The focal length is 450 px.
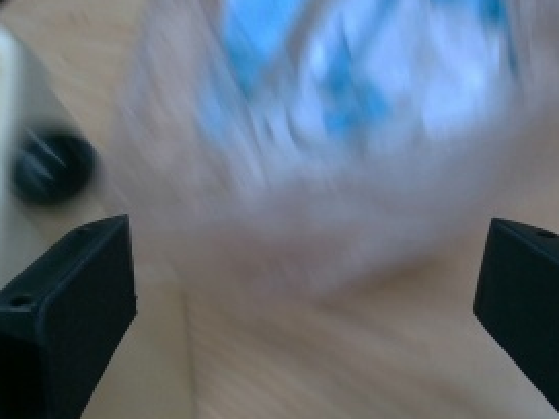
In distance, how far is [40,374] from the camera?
6.3 cm

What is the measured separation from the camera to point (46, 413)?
0.211 feet

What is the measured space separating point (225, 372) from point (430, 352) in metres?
0.100

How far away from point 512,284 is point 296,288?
15.5 centimetres

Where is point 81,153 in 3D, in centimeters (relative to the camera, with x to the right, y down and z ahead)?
(-5.6, -1.6, 12.3)

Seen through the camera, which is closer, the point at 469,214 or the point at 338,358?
the point at 338,358

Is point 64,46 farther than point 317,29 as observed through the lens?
Yes

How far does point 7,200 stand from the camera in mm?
125

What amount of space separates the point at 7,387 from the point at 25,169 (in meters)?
0.076

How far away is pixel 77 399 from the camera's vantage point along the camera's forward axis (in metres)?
0.072

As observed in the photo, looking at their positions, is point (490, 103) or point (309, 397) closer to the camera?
point (490, 103)

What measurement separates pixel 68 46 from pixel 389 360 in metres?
0.409

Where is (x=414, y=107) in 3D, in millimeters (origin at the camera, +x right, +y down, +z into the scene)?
(52, -40, 177)

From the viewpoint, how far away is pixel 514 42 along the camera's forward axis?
17.4 cm

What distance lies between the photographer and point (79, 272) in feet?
0.239

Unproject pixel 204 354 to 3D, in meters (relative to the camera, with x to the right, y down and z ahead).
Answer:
(-0.039, 0.076, 0.230)

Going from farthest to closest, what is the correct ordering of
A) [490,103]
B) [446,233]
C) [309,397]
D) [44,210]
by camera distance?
1. [446,233]
2. [309,397]
3. [490,103]
4. [44,210]

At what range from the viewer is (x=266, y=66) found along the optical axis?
0.184 m

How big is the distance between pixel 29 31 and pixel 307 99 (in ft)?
1.391

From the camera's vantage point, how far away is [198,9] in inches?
7.26

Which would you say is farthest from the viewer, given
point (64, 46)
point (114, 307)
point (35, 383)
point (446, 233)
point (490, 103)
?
point (64, 46)

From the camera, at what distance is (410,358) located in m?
0.205

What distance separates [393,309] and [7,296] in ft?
0.609
